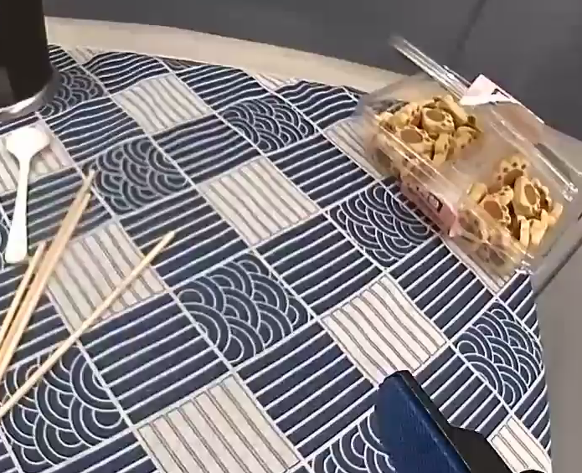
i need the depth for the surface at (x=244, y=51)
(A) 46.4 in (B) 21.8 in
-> (B)
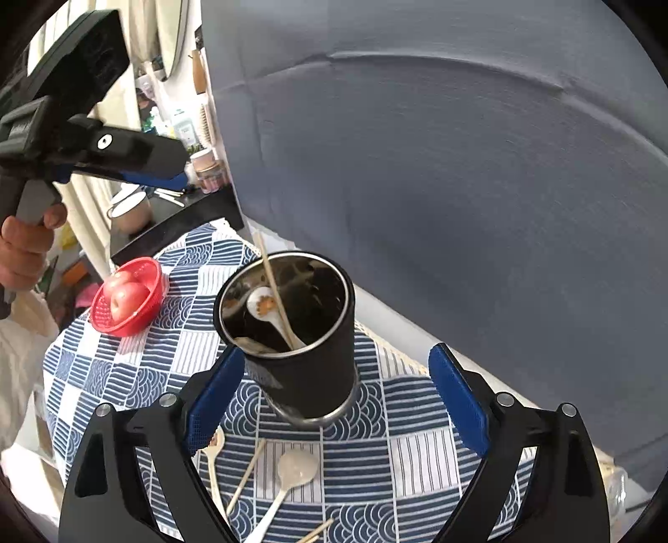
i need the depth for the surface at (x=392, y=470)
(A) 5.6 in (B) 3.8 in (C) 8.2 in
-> (C)
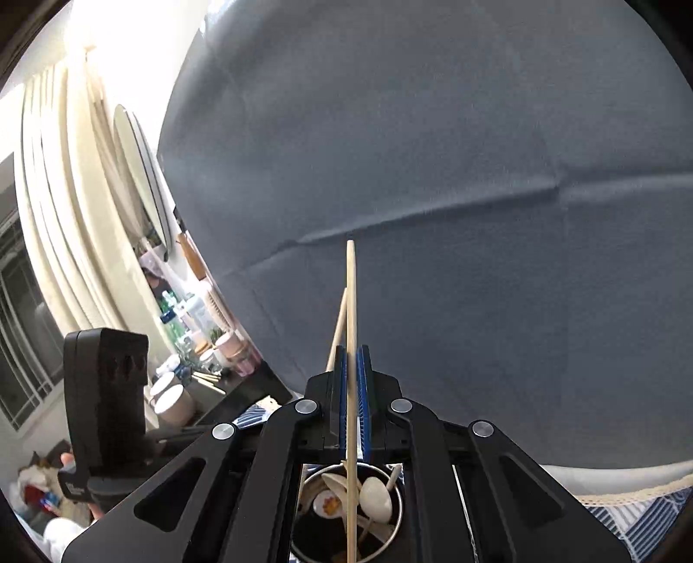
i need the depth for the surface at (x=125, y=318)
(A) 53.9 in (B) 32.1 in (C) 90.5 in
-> (B)
